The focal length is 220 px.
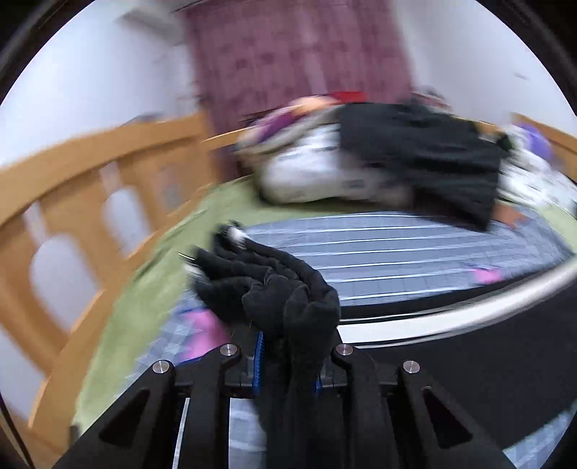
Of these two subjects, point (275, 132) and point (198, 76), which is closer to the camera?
point (275, 132)

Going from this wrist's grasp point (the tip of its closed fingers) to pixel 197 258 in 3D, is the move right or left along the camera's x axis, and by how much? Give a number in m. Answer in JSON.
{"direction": "left", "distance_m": 0.064}

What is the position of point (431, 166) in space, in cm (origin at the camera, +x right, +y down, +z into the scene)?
(33.5, -19.2, 40.3)

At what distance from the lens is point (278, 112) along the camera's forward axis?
633 millimetres

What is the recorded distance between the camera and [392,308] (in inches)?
11.29

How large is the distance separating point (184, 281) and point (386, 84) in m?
2.553

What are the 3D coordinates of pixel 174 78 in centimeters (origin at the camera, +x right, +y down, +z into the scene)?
(-108.1, -167.7, 148.5)

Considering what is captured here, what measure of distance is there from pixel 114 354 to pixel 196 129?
91.1 cm

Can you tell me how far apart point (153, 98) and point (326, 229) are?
181.7 cm

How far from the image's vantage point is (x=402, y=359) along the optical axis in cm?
20.6

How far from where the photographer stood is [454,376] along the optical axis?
0.167m

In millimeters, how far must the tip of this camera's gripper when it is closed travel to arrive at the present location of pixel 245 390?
71

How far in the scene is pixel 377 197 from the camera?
1.783 ft

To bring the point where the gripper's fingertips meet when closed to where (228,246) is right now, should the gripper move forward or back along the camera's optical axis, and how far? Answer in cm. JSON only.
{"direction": "forward", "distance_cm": 3.2}

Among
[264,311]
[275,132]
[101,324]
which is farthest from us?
[275,132]

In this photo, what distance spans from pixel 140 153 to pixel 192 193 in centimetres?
33.7

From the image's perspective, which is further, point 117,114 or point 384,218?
point 117,114

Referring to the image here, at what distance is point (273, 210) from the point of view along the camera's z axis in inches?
26.26

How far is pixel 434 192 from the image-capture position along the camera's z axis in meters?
0.401

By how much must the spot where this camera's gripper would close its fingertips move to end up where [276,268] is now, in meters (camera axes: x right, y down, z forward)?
(-0.006, -0.022, 0.019)

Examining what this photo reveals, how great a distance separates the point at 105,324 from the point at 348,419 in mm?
495

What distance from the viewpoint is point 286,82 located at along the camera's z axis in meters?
1.755

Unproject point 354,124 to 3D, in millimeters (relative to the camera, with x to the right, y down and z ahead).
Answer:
(172, -312, 470)

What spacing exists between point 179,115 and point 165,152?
1.444 metres

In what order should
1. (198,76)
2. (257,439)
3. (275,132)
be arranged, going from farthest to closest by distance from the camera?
1. (198,76)
2. (275,132)
3. (257,439)

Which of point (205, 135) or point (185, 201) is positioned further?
point (205, 135)

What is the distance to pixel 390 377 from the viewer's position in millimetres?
61
